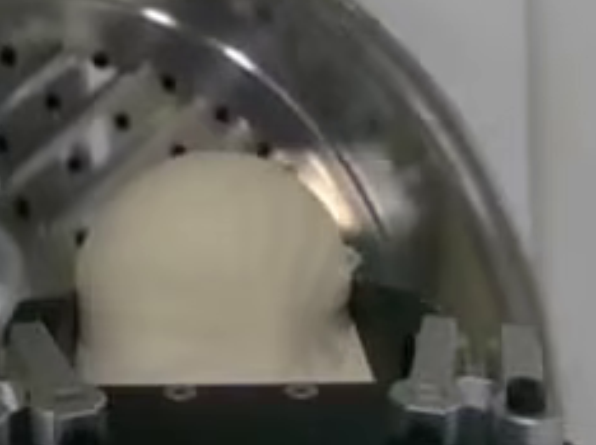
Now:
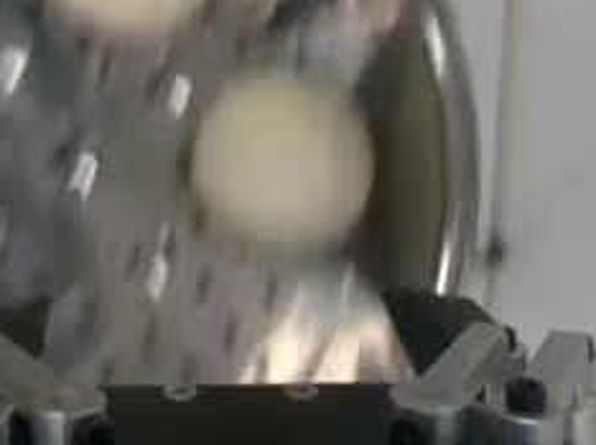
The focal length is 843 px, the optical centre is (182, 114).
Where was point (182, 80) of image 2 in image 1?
hidden
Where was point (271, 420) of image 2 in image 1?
on the gripper
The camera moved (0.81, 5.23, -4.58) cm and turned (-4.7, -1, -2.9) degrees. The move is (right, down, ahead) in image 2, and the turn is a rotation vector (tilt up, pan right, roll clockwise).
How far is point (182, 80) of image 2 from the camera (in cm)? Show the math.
Match in image 1: hidden, so can't triangulate
Depth by eye ≈ 36.0 cm
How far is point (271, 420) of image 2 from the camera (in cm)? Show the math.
Match in image 1: it moves with the camera, so can't triangulate
Depth by eye ≈ 15.4 cm
